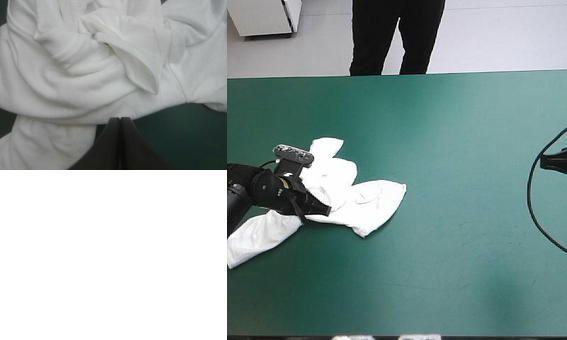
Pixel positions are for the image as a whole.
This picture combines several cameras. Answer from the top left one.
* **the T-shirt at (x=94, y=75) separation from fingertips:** 0.065 m
